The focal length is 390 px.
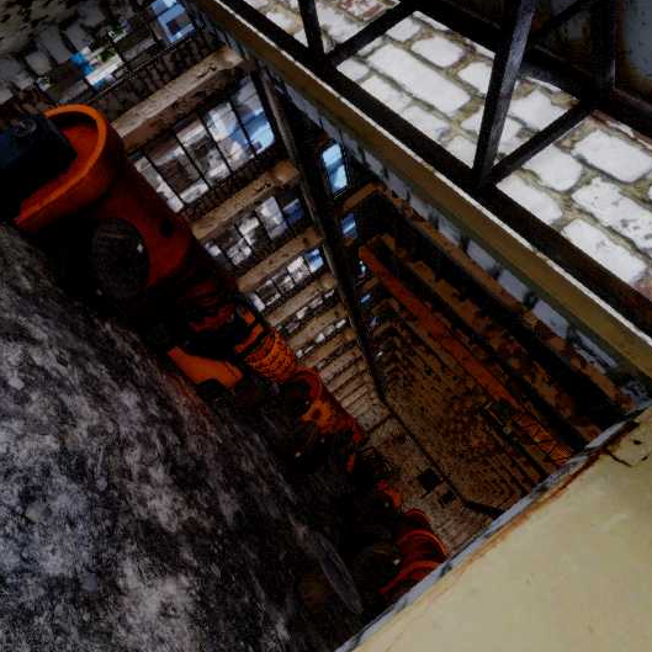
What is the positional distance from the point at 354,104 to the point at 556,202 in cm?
137

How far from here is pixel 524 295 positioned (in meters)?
2.10

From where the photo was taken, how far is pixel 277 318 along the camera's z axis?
2256 centimetres

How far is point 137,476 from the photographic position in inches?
215

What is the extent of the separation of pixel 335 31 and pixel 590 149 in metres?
1.96

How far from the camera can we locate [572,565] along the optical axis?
4.27 ft

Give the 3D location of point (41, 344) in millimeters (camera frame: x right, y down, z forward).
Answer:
(-3778, 236, 5120)

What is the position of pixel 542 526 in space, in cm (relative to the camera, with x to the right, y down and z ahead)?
(77, 71, 145)

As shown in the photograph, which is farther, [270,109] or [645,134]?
[270,109]

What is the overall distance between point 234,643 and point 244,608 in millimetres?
671

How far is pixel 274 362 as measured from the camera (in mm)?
18123

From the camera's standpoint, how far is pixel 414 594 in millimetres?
1677

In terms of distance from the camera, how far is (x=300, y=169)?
14.4m

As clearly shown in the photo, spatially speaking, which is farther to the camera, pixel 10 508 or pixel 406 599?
pixel 10 508

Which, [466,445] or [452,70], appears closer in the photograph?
[452,70]

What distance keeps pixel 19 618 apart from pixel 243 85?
1427cm

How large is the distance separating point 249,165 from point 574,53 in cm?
1353

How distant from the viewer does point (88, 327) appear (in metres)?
6.75

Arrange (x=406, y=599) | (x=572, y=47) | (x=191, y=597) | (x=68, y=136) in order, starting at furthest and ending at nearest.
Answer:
(x=68, y=136), (x=191, y=597), (x=572, y=47), (x=406, y=599)

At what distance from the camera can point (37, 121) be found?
6.73 metres

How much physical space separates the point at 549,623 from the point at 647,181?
1.99 m

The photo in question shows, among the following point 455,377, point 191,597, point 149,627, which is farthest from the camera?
point 455,377

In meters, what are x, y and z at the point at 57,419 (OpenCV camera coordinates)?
(-3.08, 1.06, 4.45)
